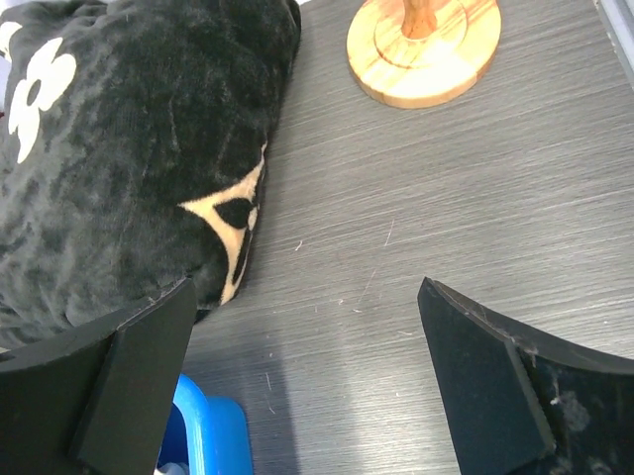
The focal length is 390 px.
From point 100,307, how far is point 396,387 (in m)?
0.262

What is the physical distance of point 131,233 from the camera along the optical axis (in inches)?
11.39

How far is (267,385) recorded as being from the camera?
1.232 feet

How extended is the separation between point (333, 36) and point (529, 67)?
0.215m

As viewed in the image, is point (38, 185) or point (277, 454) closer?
point (38, 185)

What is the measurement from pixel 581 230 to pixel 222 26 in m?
0.348

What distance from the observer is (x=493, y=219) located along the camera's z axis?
354mm

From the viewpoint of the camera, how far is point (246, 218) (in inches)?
13.86

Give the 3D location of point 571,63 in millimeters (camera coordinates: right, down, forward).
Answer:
(248, -170, 368)

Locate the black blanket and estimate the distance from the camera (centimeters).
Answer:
(109,168), 28.0 centimeters

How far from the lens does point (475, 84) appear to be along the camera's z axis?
39.0 cm

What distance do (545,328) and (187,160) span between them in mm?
318

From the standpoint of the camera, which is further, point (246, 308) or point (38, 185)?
point (246, 308)

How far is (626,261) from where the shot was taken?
0.316 metres

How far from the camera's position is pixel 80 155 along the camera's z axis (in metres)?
0.283

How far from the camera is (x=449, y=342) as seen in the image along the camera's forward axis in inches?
4.70

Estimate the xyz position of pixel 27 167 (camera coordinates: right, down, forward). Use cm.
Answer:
(-23.0, -6.0, 31.2)
